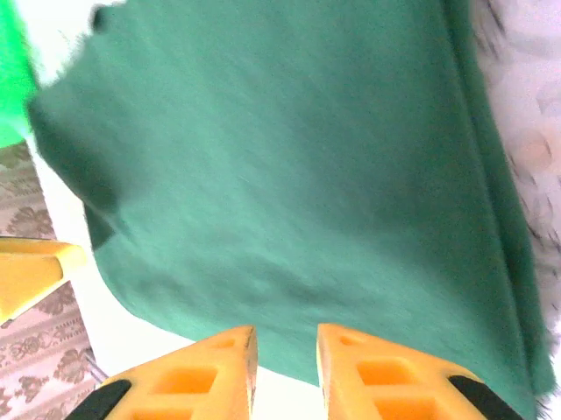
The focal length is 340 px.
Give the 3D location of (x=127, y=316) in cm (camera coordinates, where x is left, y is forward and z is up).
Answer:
(18.1, 39.4, -12.4)

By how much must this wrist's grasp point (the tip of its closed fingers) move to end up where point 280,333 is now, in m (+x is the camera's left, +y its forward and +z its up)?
(0.002, 0.077, -0.027)

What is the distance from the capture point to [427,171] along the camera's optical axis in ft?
0.340

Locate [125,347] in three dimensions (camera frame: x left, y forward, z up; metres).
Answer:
(0.202, 0.437, -0.178)

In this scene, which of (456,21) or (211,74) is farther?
(211,74)

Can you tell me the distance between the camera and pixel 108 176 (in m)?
0.247

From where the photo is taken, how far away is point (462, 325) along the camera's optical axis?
0.107 metres

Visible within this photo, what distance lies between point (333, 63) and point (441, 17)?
0.035 meters

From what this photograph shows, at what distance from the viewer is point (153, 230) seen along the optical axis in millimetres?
229

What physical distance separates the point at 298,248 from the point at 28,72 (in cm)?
46.6

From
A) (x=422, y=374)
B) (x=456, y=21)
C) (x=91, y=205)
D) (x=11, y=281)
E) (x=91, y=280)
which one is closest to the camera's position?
(x=422, y=374)

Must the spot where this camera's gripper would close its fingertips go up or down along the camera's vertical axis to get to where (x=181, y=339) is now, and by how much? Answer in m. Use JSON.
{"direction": "down", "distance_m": 0.077}

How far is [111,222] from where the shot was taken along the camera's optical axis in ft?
0.868

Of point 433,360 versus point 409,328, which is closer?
point 433,360

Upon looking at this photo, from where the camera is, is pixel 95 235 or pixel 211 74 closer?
pixel 211 74

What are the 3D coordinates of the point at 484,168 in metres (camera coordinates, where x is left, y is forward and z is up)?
(-0.056, 0.095, 0.012)

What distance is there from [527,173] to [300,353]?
0.404 ft

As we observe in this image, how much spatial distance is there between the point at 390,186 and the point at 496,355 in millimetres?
61

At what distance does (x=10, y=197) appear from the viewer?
60.6cm

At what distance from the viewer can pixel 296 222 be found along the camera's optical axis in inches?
5.45

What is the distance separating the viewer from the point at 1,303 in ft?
0.572

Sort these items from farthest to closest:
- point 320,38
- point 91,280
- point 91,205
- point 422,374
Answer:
point 91,280
point 91,205
point 320,38
point 422,374

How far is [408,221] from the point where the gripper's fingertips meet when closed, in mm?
53

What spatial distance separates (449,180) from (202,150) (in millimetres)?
115

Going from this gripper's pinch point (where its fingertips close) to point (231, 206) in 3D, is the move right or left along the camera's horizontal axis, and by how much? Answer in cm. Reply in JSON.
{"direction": "left", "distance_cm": 2.6}

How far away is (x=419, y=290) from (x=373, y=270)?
17 millimetres

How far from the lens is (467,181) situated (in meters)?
0.098
